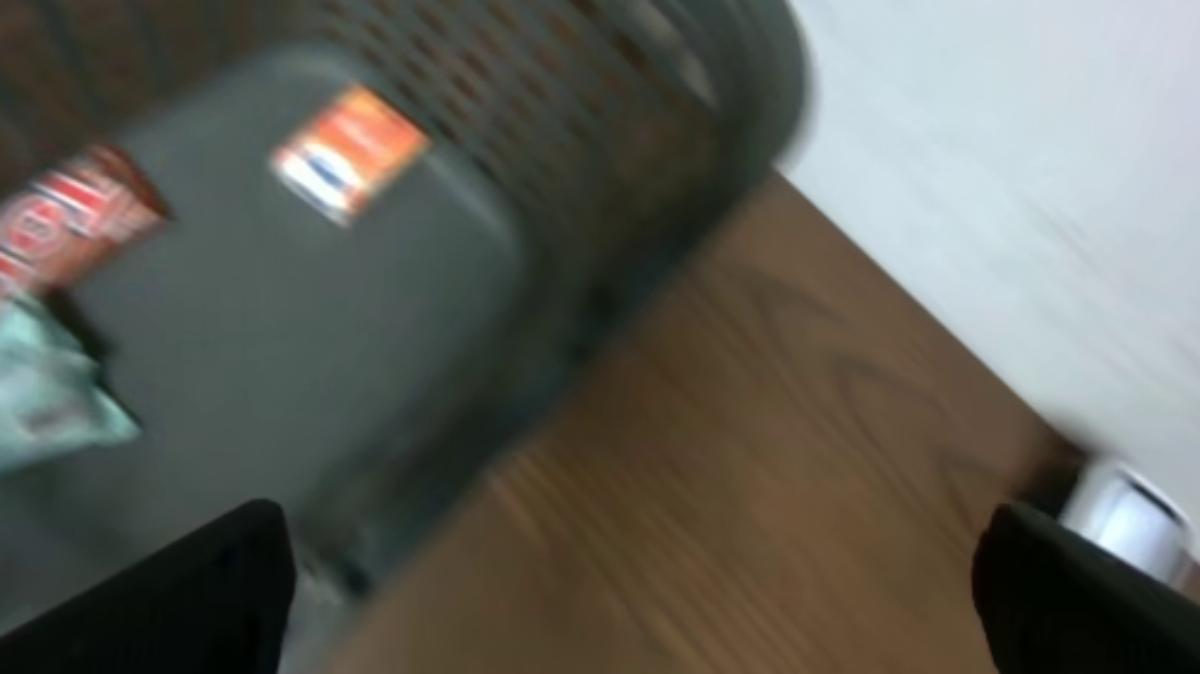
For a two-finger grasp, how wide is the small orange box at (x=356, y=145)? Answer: I'd say 0.078 meters.
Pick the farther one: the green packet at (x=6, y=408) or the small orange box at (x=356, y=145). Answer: The small orange box is further.
